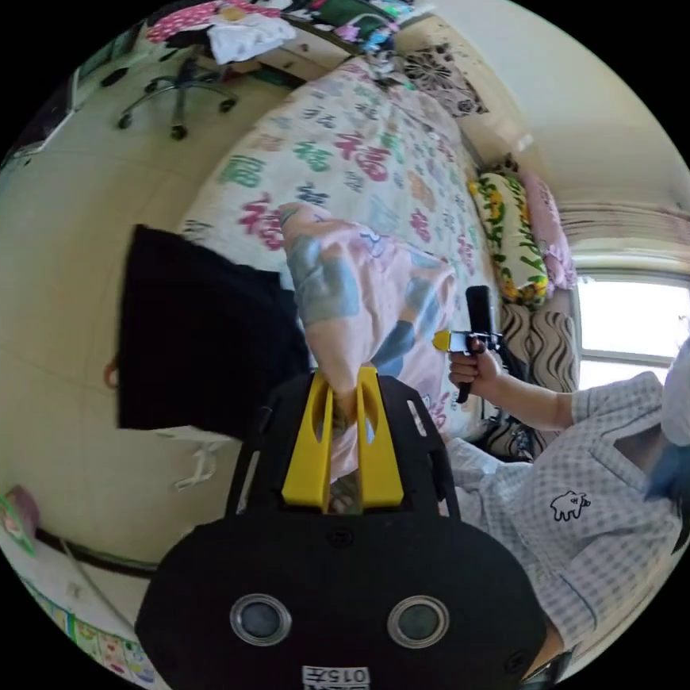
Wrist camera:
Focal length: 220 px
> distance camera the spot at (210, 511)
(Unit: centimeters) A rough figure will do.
27 cm
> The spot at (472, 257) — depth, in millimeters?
1099 mm
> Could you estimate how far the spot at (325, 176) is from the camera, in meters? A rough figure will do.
0.51 m
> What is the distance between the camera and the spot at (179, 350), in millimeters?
266 mm
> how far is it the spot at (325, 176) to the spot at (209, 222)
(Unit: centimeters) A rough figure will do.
34 cm
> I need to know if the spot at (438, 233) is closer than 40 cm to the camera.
No
